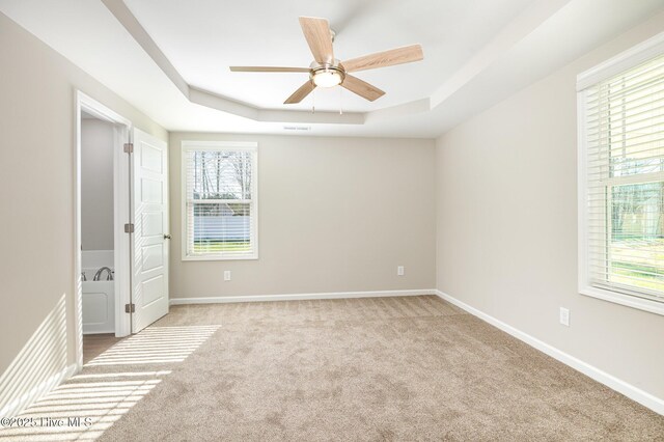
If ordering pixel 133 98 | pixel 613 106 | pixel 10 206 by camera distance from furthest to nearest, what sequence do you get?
pixel 133 98 > pixel 613 106 > pixel 10 206

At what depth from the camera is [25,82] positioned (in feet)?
7.00

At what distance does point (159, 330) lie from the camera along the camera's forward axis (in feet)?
12.1

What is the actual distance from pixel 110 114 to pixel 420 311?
388 centimetres

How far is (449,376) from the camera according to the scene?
2549 mm

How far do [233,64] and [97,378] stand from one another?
2723 mm

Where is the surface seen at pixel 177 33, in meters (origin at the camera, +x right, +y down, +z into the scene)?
(-1.11, -1.35, 2.51)

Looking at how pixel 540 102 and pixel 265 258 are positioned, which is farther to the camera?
pixel 265 258

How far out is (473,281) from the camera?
4.16 m

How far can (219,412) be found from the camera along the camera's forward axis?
2.10 metres

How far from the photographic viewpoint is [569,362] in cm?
270

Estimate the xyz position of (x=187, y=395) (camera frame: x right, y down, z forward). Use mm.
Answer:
(-954, 1152, 2297)

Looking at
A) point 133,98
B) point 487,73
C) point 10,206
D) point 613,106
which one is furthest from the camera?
point 133,98

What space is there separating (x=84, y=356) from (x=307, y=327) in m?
2.00

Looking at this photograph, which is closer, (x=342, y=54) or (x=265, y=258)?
(x=342, y=54)

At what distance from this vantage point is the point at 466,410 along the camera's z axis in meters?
2.10

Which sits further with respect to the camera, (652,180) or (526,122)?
(526,122)

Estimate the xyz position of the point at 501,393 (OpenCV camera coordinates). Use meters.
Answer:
(1.11, 1.13, 2.29)

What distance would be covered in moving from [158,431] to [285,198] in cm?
336

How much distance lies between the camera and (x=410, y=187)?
16.9 feet

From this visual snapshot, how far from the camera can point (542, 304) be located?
302 cm

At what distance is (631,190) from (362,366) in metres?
2.24

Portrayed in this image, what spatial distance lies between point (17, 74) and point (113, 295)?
90.1 inches
